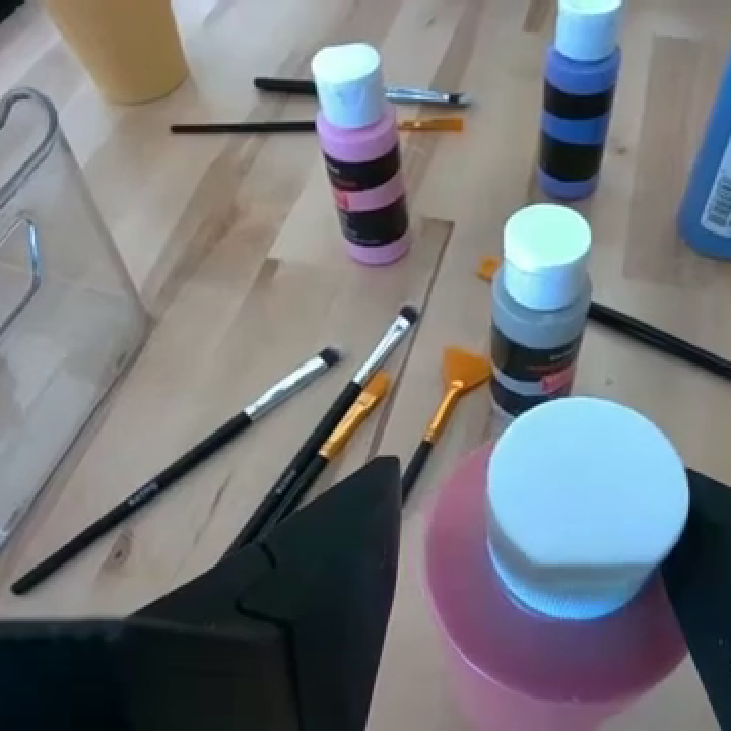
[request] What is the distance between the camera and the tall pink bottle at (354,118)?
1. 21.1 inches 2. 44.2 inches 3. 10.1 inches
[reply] 3. 10.1 inches
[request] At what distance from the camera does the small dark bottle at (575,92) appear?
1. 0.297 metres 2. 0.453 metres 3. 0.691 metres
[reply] 1. 0.297 metres
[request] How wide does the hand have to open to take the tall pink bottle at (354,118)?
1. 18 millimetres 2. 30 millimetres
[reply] 2. 30 millimetres
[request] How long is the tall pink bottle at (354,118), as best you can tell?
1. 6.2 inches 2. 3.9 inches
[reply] 2. 3.9 inches
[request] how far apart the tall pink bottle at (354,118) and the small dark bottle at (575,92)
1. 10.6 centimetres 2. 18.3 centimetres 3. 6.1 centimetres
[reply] 1. 10.6 centimetres
